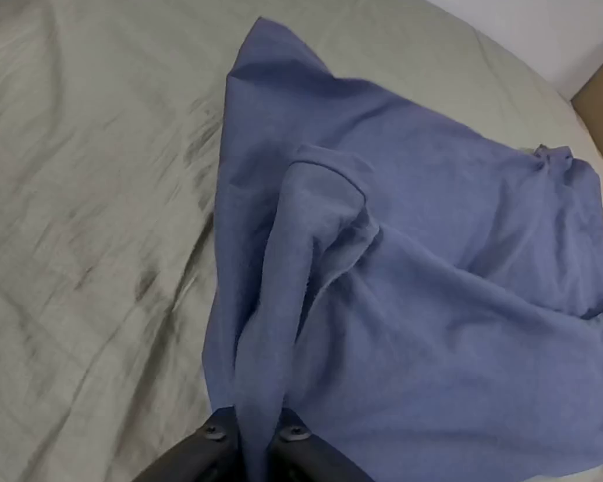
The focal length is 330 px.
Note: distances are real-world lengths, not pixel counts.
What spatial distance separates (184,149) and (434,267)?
6.87 inches

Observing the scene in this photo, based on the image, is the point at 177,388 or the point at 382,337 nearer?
the point at 177,388

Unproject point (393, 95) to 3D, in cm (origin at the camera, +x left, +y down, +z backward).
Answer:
(-9.3, -14.2, -30.0)

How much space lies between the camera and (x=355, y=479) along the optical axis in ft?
0.21

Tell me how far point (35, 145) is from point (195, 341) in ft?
0.57

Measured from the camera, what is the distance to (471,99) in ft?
1.29

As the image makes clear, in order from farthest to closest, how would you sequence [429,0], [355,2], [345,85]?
[429,0]
[355,2]
[345,85]

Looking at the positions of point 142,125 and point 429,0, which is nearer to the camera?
point 142,125

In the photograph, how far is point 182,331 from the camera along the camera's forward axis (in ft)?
0.48

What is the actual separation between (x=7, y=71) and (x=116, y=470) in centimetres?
33.2

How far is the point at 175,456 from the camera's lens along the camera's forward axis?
2.70 inches

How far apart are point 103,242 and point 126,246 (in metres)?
0.01

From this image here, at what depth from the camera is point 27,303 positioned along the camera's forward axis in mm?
125

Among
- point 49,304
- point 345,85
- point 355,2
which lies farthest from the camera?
point 355,2

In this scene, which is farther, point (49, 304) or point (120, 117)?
point (120, 117)

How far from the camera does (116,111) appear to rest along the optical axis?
0.20m

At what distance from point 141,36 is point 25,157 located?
17.1 centimetres

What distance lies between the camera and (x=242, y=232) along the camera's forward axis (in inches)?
6.70

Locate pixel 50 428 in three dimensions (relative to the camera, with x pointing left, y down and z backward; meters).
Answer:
(0.112, 0.085, -0.103)

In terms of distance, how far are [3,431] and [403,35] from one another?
0.61 meters

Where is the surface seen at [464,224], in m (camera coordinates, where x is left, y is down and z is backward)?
(-0.129, -0.014, -0.242)

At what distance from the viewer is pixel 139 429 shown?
4.69 inches

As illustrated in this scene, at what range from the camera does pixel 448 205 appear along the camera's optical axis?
9.68 inches
